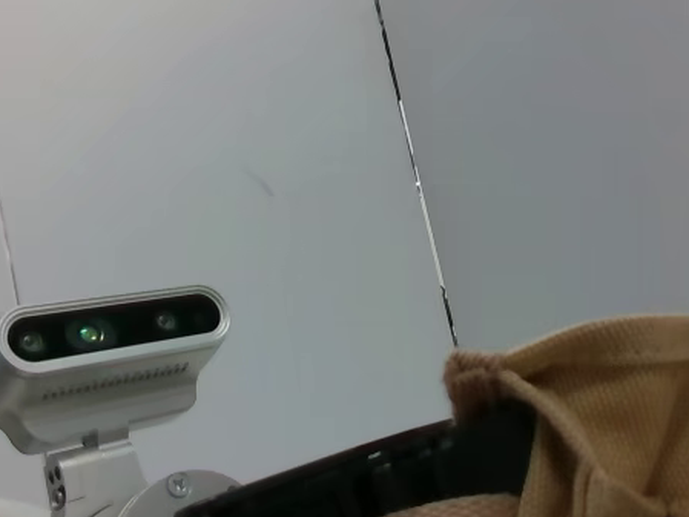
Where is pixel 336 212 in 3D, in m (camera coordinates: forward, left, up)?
(0.974, 0.008, 0.048)

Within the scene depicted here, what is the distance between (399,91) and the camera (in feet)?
3.369

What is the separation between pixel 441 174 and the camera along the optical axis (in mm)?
979

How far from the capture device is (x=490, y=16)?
2.907 feet

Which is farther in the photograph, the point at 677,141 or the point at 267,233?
the point at 267,233

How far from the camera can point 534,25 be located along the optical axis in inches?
32.90

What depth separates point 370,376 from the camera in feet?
3.119

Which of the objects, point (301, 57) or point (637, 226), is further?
point (301, 57)

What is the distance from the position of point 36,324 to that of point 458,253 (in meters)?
0.677

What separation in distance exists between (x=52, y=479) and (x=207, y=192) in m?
0.595

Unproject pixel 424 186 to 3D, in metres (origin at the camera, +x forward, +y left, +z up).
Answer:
(1.006, -0.086, 0.078)

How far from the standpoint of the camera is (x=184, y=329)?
13.93 inches

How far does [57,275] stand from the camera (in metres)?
0.847

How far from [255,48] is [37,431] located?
2.279ft

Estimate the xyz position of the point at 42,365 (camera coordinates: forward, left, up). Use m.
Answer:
(0.324, 0.105, -0.037)

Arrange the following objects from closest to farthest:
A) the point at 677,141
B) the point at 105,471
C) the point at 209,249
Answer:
the point at 105,471 → the point at 677,141 → the point at 209,249

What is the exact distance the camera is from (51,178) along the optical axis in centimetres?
86.2

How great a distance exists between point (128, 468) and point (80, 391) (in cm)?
3.5

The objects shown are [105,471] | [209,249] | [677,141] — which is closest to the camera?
[105,471]

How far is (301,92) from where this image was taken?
0.982 meters

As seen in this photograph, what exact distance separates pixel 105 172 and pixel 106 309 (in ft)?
1.859

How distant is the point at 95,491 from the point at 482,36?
67.2 centimetres

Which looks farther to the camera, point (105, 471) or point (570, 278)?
point (570, 278)
